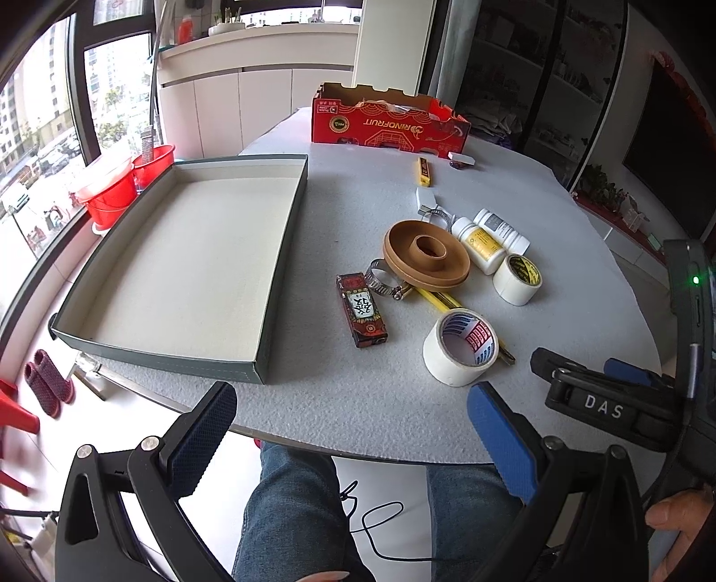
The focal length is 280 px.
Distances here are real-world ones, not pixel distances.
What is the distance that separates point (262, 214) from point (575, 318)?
0.388 m

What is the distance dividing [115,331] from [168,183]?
237mm

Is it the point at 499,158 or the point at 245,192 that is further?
the point at 499,158

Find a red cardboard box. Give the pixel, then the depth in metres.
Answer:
(389, 122), 0.406 metres

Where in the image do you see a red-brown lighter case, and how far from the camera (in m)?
(362, 316), 0.207 m

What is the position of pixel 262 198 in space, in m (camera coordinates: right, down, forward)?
(-0.106, -0.128, 0.300)

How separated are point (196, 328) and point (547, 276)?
0.390 m

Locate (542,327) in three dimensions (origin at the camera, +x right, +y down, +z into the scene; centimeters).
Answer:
(19.8, 2.2, 23.5)

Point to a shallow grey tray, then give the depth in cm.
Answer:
(282, 250), 21.4 cm

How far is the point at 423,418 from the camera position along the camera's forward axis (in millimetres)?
173

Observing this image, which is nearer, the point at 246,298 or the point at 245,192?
the point at 246,298

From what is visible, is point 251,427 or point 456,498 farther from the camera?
point 456,498

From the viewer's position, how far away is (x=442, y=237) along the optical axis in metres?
0.261

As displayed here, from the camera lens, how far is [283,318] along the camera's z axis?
20.9 cm

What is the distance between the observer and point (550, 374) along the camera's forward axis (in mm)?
135

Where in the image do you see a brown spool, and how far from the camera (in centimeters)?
(425,260), 23.1 centimeters

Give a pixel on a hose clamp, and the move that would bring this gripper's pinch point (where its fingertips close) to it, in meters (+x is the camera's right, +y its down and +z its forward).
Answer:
(380, 280), offset (0.024, -0.055, 0.090)

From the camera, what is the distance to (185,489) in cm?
5.8

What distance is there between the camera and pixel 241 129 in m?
1.158

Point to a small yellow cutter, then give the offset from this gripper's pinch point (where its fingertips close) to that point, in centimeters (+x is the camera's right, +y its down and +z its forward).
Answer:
(424, 171), offset (11.4, -24.5, 25.4)

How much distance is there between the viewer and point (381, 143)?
0.444 m

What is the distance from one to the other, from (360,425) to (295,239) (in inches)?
7.29

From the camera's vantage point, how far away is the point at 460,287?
252mm
